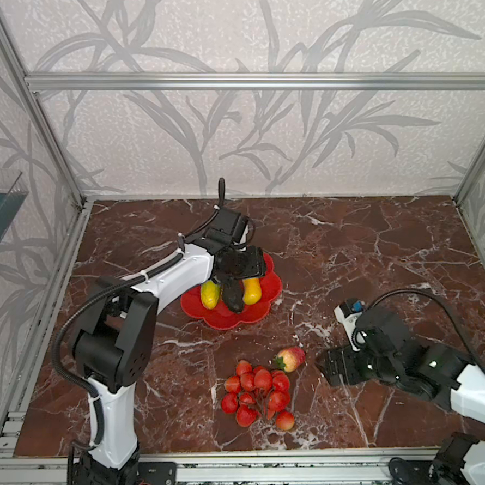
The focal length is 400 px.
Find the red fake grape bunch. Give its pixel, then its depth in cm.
(253, 393), 83.4 cm
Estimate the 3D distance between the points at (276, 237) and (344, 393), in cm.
45.2
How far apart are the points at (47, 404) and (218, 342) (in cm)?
38.1
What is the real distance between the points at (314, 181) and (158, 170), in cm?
47.7
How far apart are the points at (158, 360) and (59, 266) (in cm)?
43.9
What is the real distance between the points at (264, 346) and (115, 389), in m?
0.460
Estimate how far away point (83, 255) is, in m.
1.105
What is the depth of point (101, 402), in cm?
56.1
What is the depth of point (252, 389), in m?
0.830
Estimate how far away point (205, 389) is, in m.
0.874
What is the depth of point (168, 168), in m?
1.197
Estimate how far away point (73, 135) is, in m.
1.097
